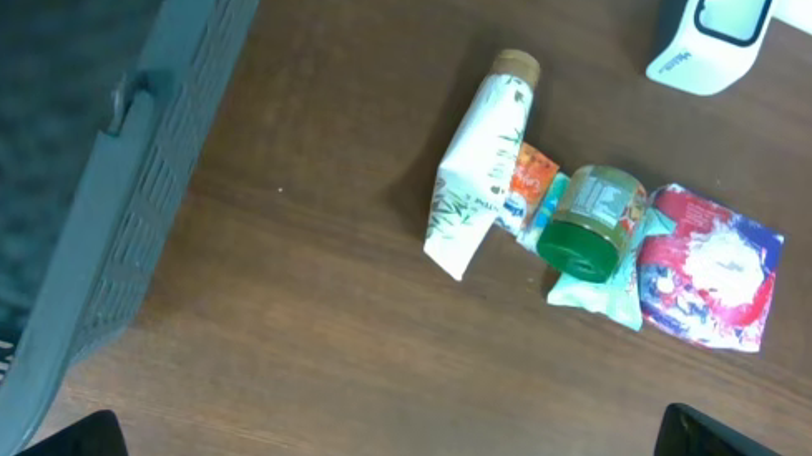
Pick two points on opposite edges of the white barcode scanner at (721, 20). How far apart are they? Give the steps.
True size ≈ 10.5 cm
Endpoints: (661, 0), (763, 34)
Size in the image = √((763 − 661)² + (34 − 0)²) = 108 px
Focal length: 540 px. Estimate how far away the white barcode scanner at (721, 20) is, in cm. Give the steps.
Depth = focal length × true size ÷ size in the image = 540 × 10.5 ÷ 108 = 52.5 cm
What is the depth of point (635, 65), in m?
0.57
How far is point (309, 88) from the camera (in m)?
0.49
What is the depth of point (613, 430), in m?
0.51
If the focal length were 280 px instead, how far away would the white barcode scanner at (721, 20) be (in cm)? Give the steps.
Depth = focal length × true size ÷ size in the image = 280 × 10.5 ÷ 108 = 27.2 cm
